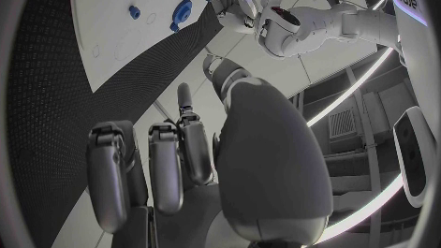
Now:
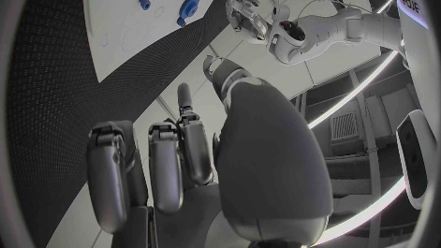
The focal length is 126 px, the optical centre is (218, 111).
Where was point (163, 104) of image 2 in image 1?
[160, 108]
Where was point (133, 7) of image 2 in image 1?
[123, 17]
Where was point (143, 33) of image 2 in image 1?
[136, 41]
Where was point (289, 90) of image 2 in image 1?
[287, 89]
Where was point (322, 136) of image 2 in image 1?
[320, 133]
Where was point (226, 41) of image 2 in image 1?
[223, 43]
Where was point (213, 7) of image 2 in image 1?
[207, 11]
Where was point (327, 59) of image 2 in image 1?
[323, 57]
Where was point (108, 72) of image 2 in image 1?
[101, 82]
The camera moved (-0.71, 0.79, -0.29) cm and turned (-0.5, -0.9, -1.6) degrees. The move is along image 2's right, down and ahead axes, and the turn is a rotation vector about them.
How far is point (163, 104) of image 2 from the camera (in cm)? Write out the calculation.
Same point in image 1: (160, 108)
Lens distortion: small
With the camera's turn undone = (160, 108) rotated by (0.5, 0.9, 1.6) degrees = (162, 105)
Parallax in x = 162 - 163 = -1 px, too small to triangulate
Depth ~ 117.3 cm
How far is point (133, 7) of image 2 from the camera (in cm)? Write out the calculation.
Same point in image 1: (123, 17)
Lens distortion: too large to triangulate
Depth ~ 14.1 cm
